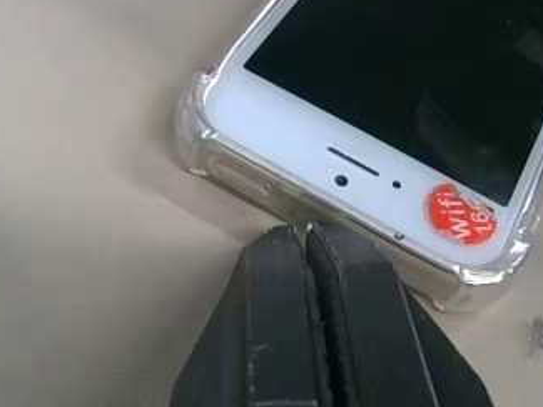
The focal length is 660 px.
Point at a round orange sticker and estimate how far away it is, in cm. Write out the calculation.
Pixel: (460, 216)
Edge pixels: (426, 197), (492, 239)
Size in pixels = sqrt((492 - 426)**2 + (239 - 197)**2) = 78 px
True size ~ 1.2 cm
Distance = focal length * true size / size in pixels = 660 * 1.2 / 78 = 10.2 cm
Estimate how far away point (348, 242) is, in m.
0.08
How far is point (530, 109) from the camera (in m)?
0.12
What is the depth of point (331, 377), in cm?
6.5
